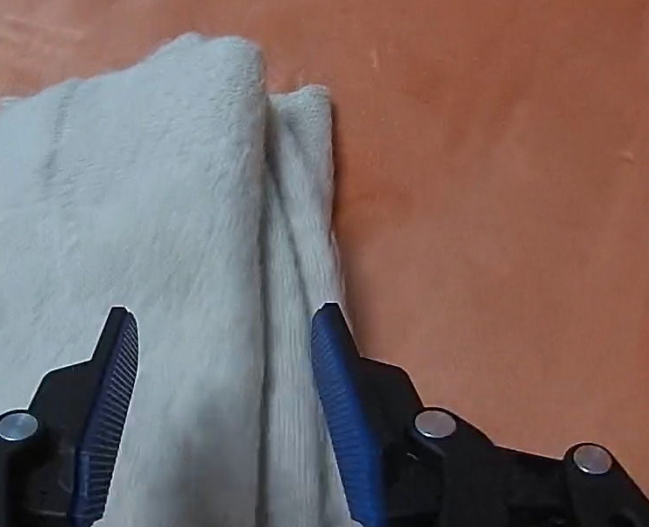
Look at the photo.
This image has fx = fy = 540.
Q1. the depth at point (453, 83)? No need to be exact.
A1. Roughly 0.24 meters.

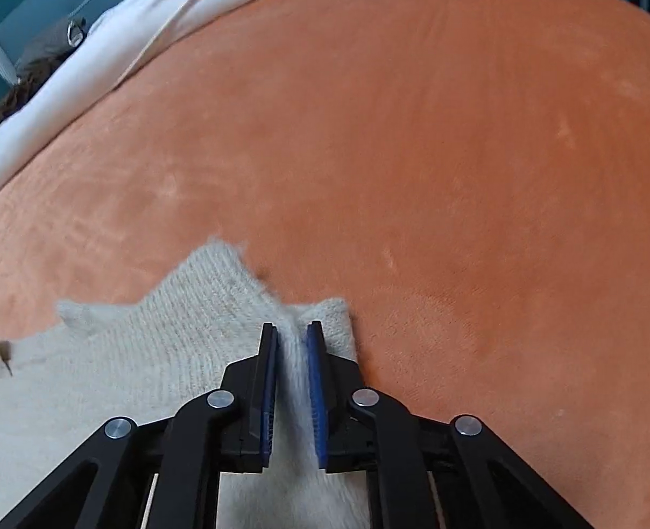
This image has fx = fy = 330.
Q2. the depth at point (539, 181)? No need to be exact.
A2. Roughly 0.17 meters.

